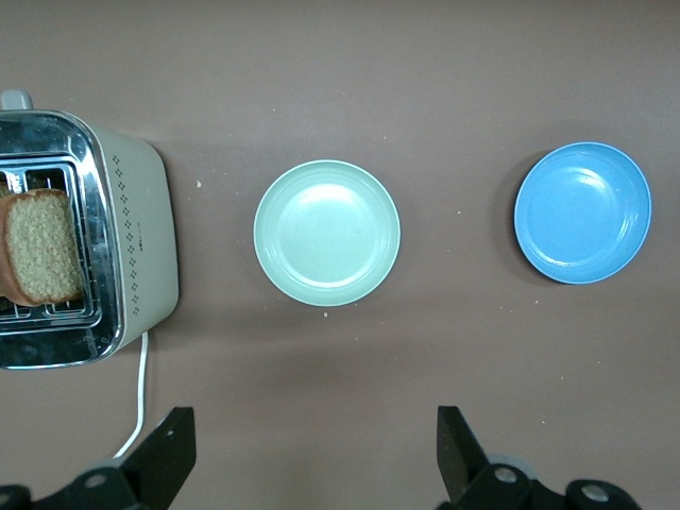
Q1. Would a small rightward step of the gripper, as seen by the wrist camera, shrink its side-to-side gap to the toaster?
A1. no

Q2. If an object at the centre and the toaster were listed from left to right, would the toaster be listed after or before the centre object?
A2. before

